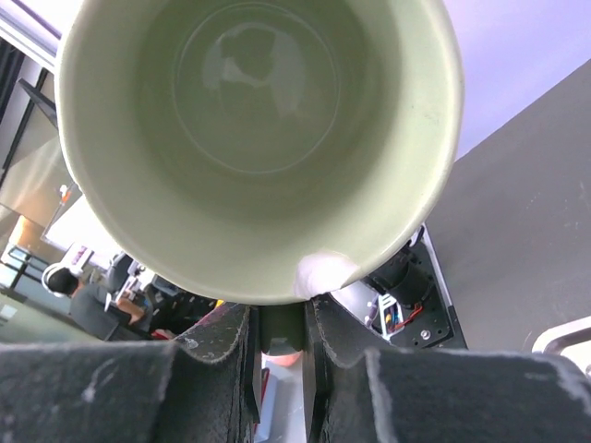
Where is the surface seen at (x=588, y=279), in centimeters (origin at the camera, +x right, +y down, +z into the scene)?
(32.8, 6.1, 40.0)

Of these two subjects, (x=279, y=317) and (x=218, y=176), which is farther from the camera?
(x=218, y=176)

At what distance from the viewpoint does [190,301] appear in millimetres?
2995

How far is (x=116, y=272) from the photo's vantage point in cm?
62.8

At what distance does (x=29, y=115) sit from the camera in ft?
10.584

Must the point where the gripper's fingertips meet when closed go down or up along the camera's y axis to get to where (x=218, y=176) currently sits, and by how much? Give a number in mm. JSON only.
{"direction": "up", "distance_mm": 39}

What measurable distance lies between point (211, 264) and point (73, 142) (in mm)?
48

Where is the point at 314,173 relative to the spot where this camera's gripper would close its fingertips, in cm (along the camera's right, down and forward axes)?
(1.1, -4.1, -0.3)

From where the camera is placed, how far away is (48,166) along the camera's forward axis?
10.567ft

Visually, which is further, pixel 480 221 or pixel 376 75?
pixel 480 221

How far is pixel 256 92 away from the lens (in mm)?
150

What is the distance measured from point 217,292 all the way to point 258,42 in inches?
3.92

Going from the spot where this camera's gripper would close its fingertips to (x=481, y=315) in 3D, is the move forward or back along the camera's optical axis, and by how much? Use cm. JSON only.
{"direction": "forward", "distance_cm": 33.2}

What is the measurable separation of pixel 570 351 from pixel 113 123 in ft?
1.520

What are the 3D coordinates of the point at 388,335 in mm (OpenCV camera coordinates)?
(151, 181, 588)

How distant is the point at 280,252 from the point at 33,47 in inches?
31.84

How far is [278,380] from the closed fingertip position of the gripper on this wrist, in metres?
0.666

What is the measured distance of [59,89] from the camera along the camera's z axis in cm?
8.1

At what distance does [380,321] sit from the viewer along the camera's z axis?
62.1 cm

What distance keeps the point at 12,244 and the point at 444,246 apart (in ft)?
13.958

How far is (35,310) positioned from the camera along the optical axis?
3556 millimetres

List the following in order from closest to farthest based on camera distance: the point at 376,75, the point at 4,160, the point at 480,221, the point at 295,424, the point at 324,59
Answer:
the point at 376,75 < the point at 324,59 < the point at 480,221 < the point at 295,424 < the point at 4,160

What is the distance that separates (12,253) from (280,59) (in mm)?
4424

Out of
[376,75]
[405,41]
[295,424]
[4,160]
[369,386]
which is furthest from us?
[4,160]

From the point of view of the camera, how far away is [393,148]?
0.114 m

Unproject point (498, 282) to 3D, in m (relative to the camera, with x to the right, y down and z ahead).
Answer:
(0.276, 0.079, 0.488)

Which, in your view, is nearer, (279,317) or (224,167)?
(279,317)
